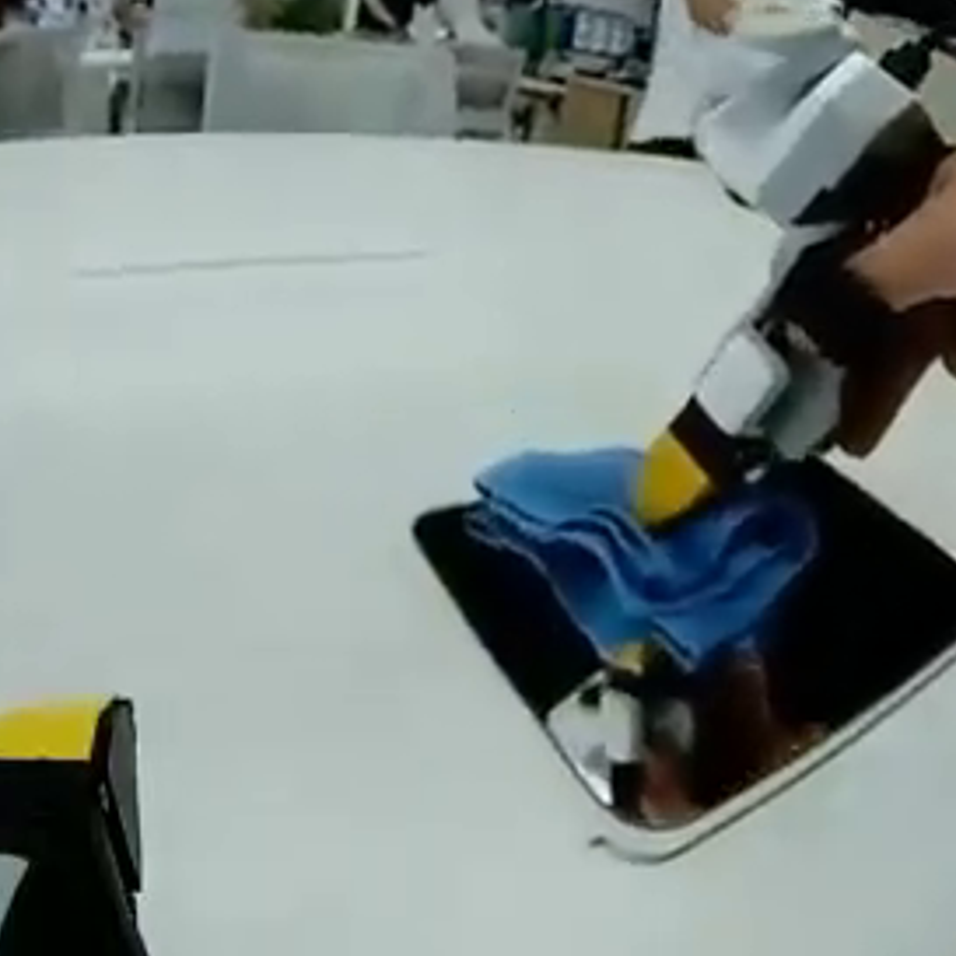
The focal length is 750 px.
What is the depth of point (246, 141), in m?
1.029
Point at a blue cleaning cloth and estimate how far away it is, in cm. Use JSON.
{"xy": [695, 586], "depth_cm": 26.2}
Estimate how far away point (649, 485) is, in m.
0.276
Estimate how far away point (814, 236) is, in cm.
22.2
